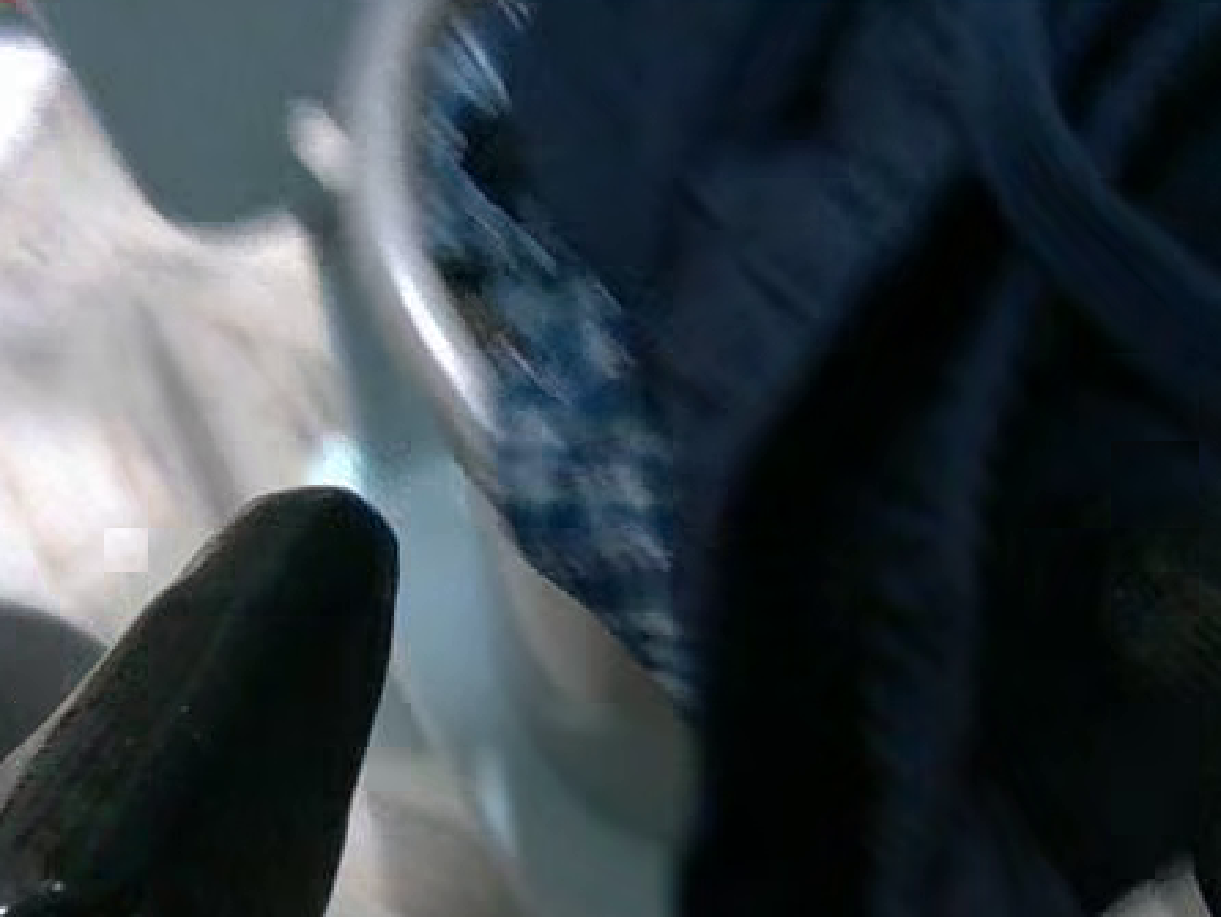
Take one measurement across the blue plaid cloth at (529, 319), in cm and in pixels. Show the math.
Actual size ~ 13.2 cm
Endpoints: (438, 45), (643, 663)
Apparent size = sqrt((643 - 438)**2 + (663 - 45)**2) = 651 px
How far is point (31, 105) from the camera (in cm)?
95.4
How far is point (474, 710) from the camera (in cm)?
48.8
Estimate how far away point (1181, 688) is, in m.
0.085
